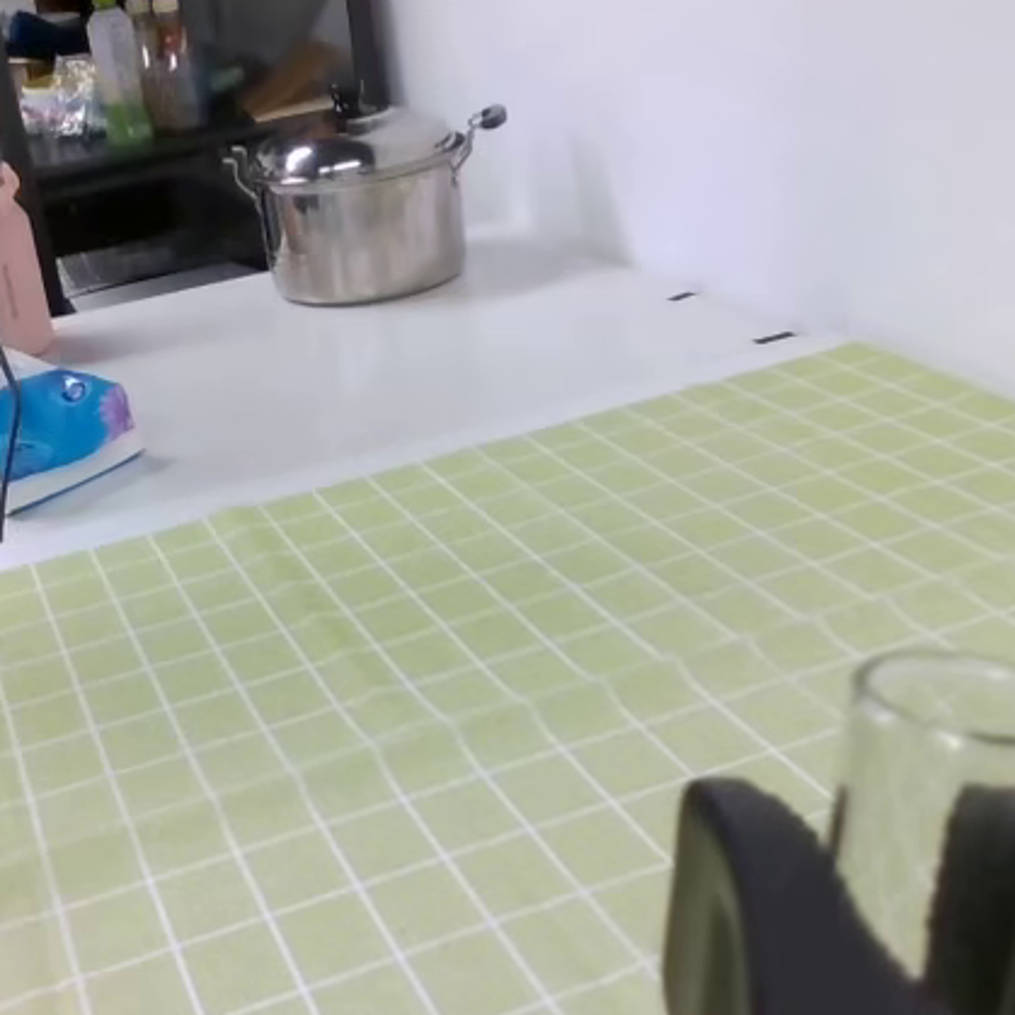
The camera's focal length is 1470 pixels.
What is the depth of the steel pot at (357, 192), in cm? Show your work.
Actual span ≈ 18.6 cm
Opposite edges: (366, 115), (366, 301)
Span in pixels = 301 − 115 = 186 px
Distance = focal length × actual span / span in pixels = 1470 × 18.6 / 186 = 147.0 cm
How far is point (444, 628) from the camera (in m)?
0.801
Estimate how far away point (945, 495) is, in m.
0.860
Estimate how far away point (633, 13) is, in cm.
130.5
